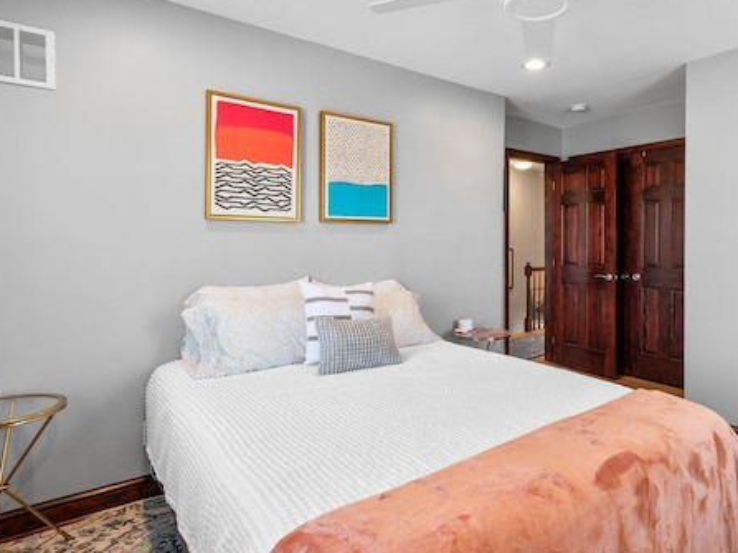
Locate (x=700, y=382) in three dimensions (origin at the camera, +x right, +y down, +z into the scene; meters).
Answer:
(2.34, 0.75, 3.16)

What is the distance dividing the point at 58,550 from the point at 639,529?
7.62 ft

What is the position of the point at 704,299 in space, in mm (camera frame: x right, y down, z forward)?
(2333, 163, 3090)

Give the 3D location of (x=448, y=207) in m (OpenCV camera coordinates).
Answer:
(0.63, -0.55, 3.69)

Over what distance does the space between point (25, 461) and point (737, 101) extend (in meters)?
4.44

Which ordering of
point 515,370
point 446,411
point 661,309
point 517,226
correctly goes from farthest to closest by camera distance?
point 517,226
point 661,309
point 515,370
point 446,411

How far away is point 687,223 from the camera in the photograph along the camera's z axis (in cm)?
315

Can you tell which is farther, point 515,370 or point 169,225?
point 169,225

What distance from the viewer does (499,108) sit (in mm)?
3949

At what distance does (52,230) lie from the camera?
7.96ft

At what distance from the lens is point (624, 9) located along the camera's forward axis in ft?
7.79

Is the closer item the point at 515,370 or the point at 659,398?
the point at 659,398

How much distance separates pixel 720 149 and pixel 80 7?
150 inches

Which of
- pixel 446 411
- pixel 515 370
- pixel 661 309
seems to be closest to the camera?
pixel 446 411

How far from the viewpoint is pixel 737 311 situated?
292 centimetres

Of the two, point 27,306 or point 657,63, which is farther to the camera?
point 657,63

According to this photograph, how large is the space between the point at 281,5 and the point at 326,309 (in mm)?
1649

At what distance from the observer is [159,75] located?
2.61 metres

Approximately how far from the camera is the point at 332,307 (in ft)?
8.55

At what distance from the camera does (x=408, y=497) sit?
115 cm

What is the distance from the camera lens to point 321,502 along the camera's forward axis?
1198mm

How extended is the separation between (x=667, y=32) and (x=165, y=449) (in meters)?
3.39

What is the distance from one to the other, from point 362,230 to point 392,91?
3.38 ft
